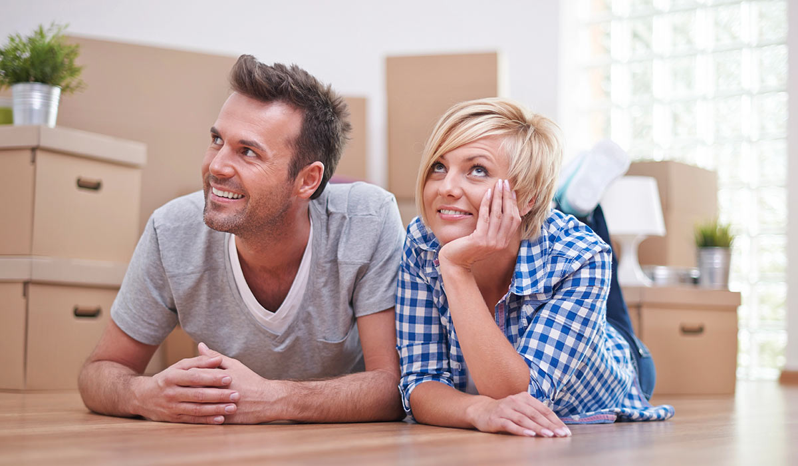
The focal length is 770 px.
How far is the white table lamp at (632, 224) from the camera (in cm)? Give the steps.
Edge pixels: (625, 176), (647, 286)
True size ≈ 39.3 cm
Size in the image = √((647 − 625)² + (286 − 176)²) = 112 px
Depth = focal length × true size ÷ size in the image = 770 × 39.3 ÷ 112 = 270.2 cm
